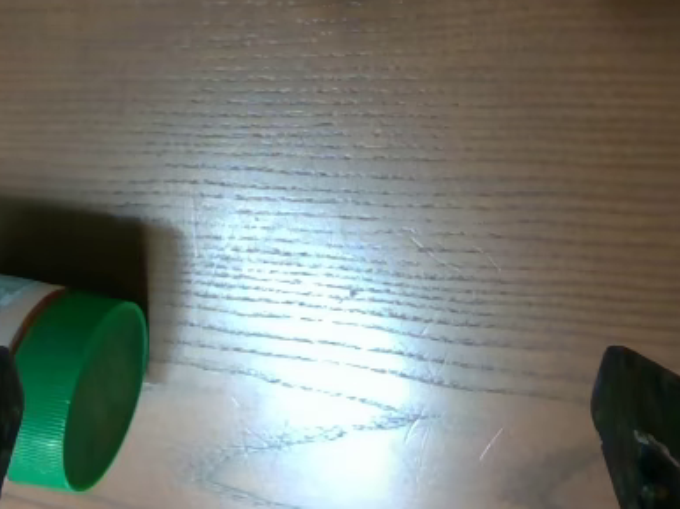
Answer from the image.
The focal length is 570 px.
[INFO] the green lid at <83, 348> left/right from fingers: 3 in left
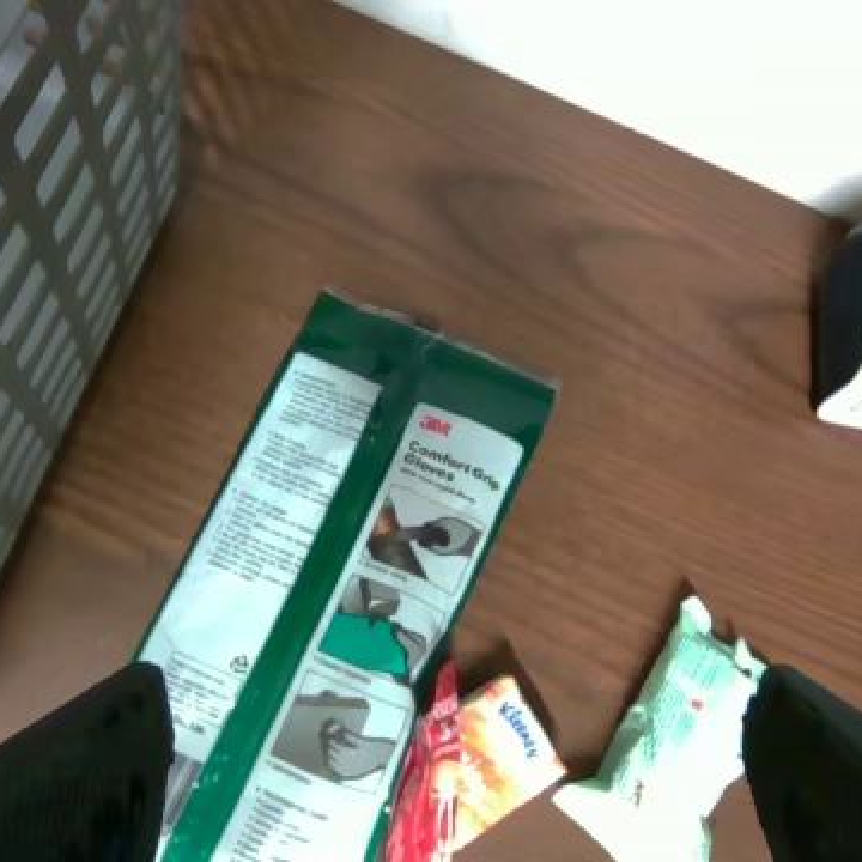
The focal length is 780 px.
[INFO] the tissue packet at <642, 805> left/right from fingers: 3 in right
